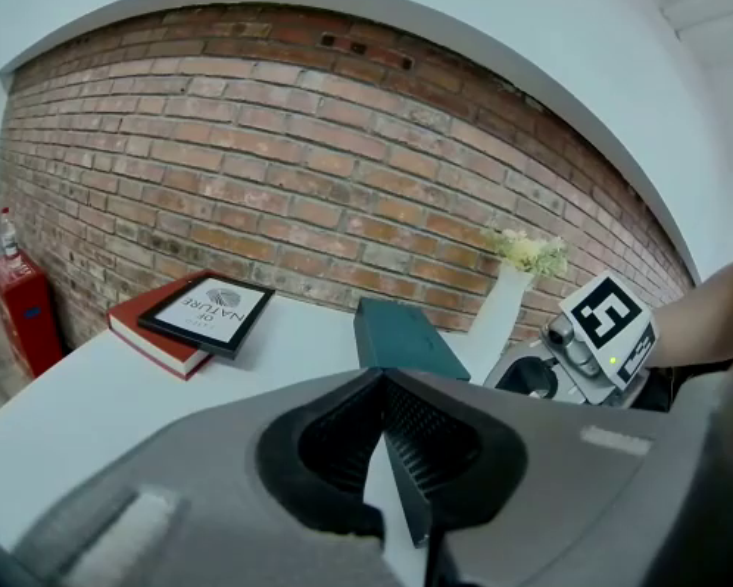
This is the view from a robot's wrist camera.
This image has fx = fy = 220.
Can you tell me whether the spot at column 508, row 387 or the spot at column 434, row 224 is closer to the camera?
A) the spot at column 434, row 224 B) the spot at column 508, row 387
B

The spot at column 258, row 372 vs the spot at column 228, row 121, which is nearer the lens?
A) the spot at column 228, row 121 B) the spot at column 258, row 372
B

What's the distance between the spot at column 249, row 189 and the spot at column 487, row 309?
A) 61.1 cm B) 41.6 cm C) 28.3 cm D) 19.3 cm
A

